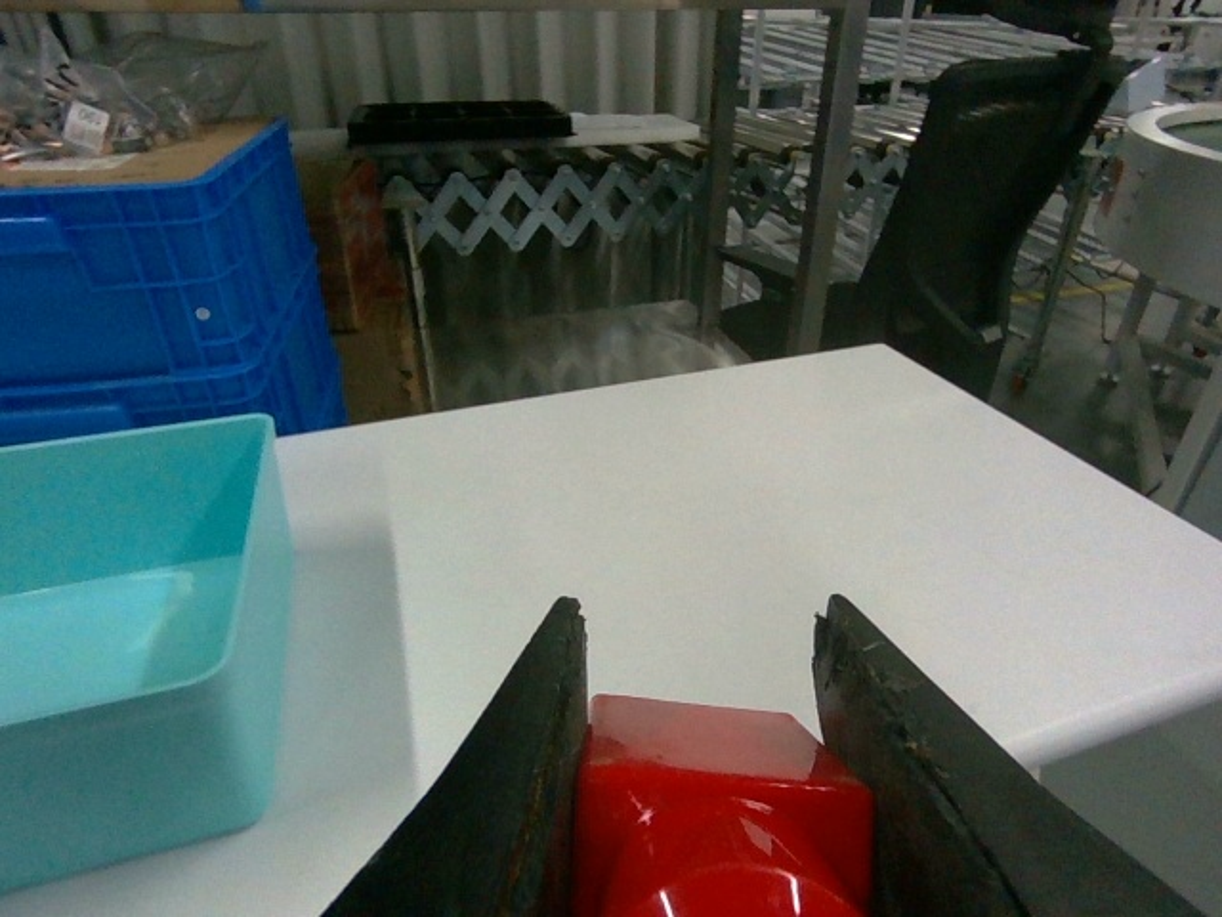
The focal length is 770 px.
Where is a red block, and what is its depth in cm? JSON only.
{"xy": [716, 812], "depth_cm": 7.3}
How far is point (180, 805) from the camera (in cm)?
32.9
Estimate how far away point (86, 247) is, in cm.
60.2
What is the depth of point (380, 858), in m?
0.06
